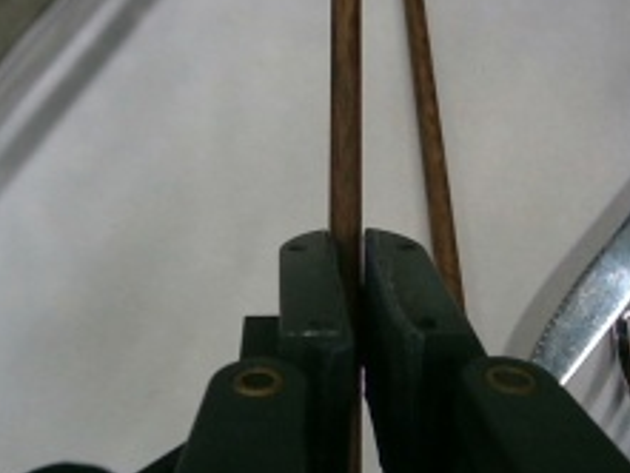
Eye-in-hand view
Looking through the camera, the point at 446,15 is about nineteen centimetres away.
Of the point at 58,334 and the point at 597,29, the one nearer the lens is the point at 58,334.
From where the picture was taken, the point at 468,186 is about eighteen centimetres away.
Relative to the camera, the point at 597,400 sits at a depth of seventeen centimetres.
From the viewpoint of this photo, the point at 135,64 is eighteen centimetres away.
